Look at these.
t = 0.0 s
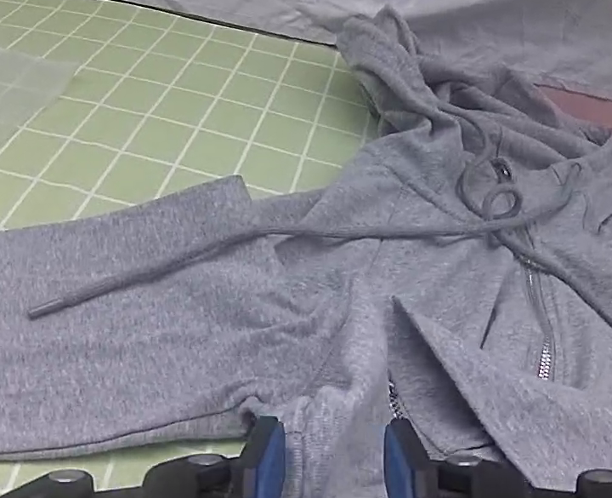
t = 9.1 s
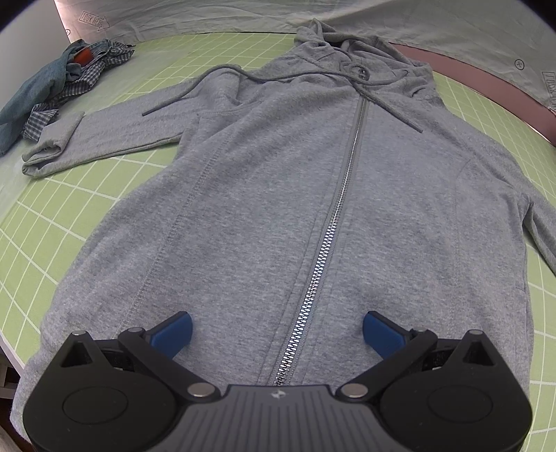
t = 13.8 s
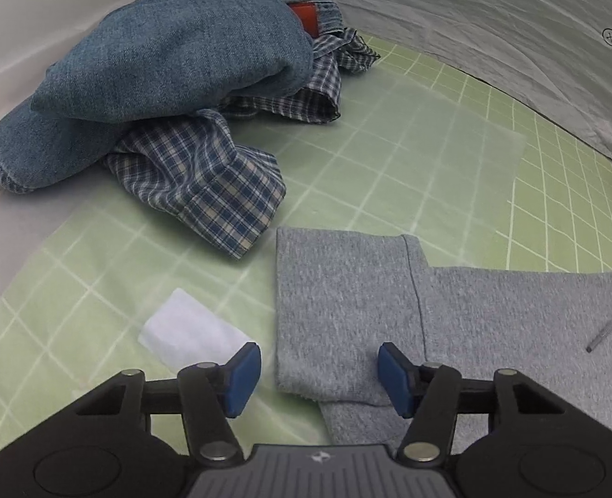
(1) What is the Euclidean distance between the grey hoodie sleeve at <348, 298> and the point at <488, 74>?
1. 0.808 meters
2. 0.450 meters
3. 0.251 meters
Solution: 2.
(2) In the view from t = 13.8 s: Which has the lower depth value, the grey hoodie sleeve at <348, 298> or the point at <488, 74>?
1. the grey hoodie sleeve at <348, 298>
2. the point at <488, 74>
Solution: 1.
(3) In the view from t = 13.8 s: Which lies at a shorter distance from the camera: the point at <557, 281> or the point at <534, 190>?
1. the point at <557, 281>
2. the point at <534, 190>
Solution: 1.
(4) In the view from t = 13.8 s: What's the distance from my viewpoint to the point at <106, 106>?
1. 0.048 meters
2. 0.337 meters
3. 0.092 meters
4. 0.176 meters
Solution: 4.
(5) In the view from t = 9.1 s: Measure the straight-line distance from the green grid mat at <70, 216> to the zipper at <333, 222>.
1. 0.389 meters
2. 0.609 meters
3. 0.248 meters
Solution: 3.
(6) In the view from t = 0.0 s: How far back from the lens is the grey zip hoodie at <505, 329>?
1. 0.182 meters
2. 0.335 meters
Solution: 2.
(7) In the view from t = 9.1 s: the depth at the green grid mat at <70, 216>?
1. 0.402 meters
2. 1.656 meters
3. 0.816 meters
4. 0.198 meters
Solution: 4.
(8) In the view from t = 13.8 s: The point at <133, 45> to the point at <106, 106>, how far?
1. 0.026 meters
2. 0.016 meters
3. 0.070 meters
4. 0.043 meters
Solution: 4.
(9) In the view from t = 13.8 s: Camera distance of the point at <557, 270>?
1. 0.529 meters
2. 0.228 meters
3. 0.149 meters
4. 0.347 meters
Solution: 2.
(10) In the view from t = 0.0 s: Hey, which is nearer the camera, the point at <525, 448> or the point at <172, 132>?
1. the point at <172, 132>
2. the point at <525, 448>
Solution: 2.
